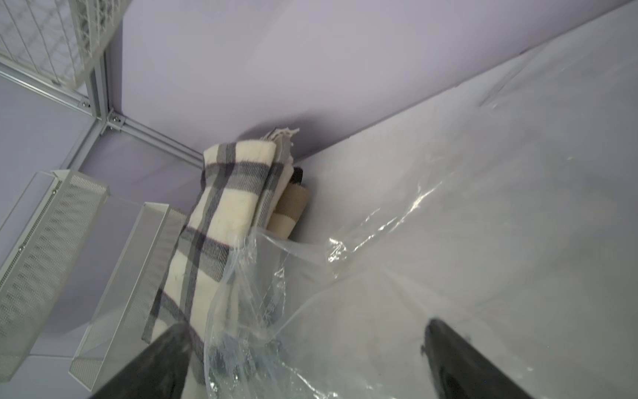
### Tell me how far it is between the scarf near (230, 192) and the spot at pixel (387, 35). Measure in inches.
11.5 inches

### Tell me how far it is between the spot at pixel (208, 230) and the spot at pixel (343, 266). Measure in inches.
8.8 inches

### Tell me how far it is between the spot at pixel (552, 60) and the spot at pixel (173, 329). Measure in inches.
13.3 inches

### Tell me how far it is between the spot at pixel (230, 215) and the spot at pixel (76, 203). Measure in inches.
13.7 inches

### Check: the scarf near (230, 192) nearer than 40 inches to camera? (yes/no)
Yes

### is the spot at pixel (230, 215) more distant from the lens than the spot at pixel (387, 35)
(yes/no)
Yes

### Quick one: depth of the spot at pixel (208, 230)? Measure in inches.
15.5 inches

